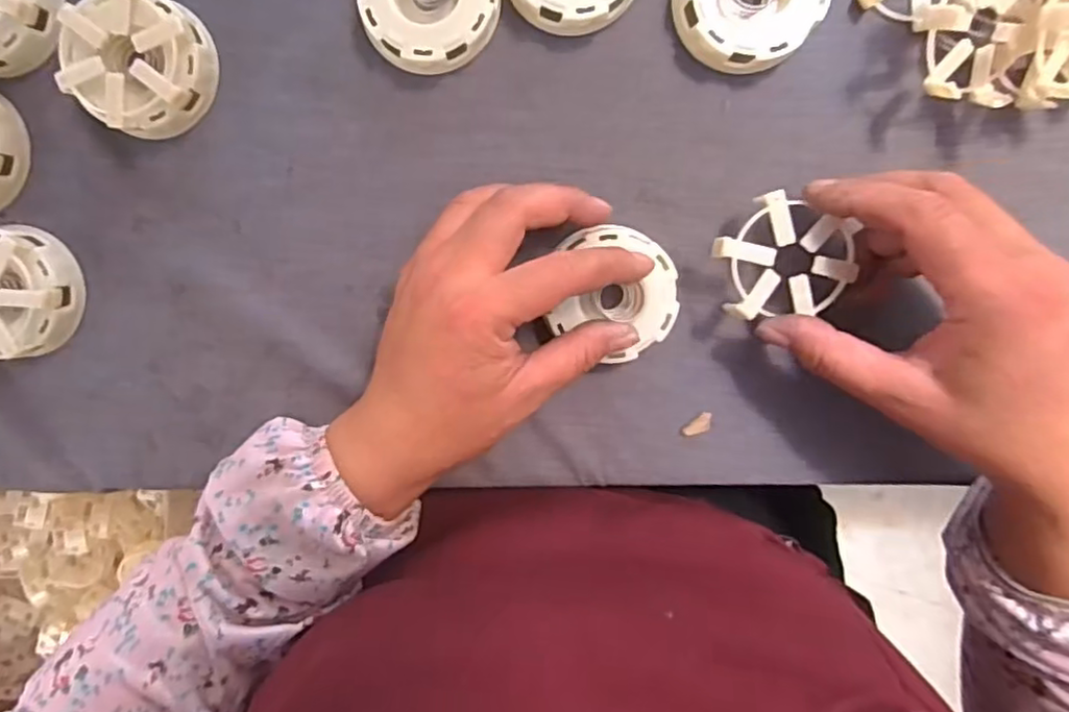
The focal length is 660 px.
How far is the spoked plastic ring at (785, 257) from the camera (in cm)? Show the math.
Edges: (711, 253), (857, 253)
Actual span ≈ 6.7 cm
Span in pixels = 857 - 711 = 146 px
Distance = focal length × actual span / span in pixels = 660 × 6.7 / 146 = 30.3 cm
